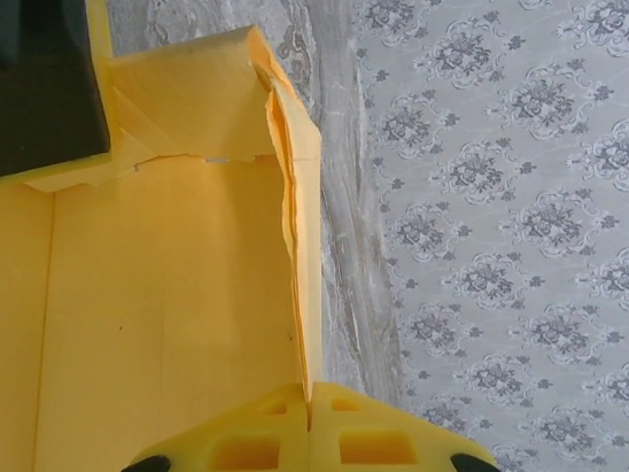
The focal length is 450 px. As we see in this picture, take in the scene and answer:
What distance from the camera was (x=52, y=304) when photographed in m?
0.14

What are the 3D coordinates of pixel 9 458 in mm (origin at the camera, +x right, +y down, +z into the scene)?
(-92, 67, 132)

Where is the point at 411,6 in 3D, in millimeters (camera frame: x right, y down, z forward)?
(96, -227, 443)

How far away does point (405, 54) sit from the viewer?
456mm

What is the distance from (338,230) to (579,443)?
363mm

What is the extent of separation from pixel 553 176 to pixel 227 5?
33.4 cm

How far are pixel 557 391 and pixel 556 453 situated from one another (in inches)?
3.04

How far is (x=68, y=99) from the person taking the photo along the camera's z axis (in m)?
0.08

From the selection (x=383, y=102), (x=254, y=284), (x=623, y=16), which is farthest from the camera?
(x=383, y=102)

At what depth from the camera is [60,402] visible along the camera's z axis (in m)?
0.14

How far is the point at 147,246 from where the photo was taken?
14.1 centimetres

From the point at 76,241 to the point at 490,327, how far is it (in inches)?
17.72

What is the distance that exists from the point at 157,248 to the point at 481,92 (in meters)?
0.39

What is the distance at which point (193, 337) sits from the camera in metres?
0.13

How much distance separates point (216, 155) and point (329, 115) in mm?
270

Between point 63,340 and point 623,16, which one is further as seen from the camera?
point 623,16

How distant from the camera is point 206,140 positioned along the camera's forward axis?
0.13m

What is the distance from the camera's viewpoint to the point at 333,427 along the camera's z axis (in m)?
0.07

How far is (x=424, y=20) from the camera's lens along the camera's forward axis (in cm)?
44.1

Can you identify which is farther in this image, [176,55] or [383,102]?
[383,102]

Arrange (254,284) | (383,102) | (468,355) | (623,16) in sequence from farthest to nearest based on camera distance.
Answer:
(468,355) → (383,102) → (623,16) → (254,284)

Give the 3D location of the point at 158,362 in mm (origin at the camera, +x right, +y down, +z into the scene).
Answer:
(-47, 38, 135)
